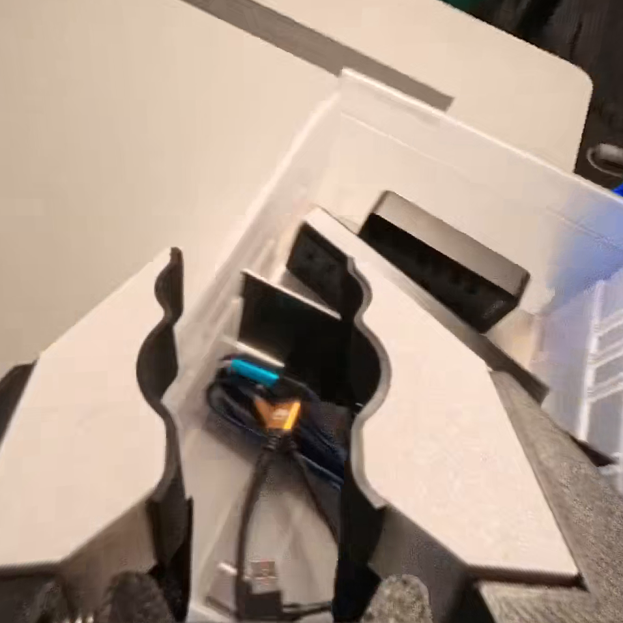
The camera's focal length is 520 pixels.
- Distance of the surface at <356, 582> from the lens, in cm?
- approx. 26.2 centimetres
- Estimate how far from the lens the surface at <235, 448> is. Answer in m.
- approx. 0.288 metres
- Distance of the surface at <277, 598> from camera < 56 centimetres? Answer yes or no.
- yes
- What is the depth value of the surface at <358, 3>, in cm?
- approx. 52.9 centimetres
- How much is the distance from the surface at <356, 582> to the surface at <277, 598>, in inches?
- approx. 1.7 inches
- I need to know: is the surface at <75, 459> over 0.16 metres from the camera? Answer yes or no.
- no
